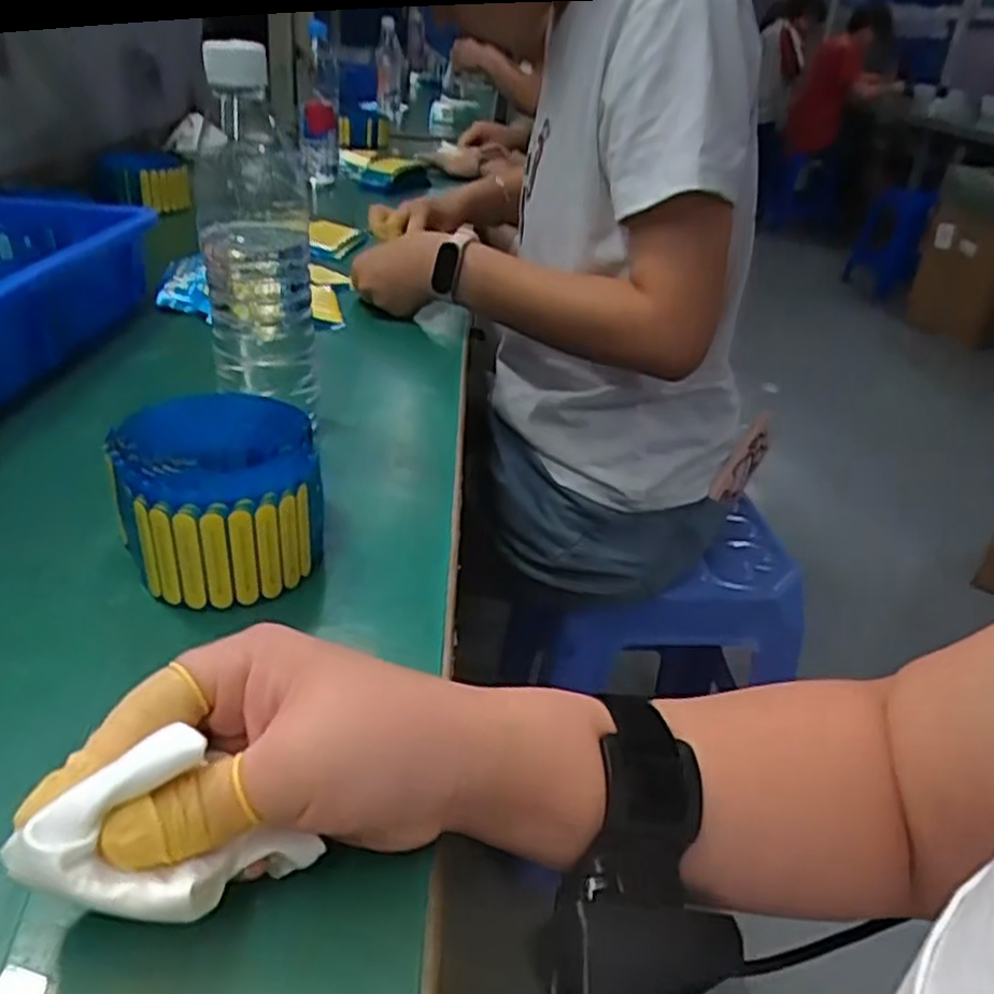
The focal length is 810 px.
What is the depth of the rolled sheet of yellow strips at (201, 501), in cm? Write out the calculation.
Edge pixels: (116, 501), (324, 501)
Actual size ≈ 10.6 cm
Apparent size = 324 − 116 = 208 px
Distance from the camera = focal length × actual size / apparent size = 810 × 10.6 / 208 = 41.3 cm
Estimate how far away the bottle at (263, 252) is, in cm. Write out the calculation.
Edge pixels: (242, 39), (261, 394)
Actual size ≈ 21.1 cm
Apparent size = √((261 − 242)² + (394 − 39)²) = 356 px
Distance from the camera = focal length × actual size / apparent size = 810 × 21.1 / 356 = 48.0 cm
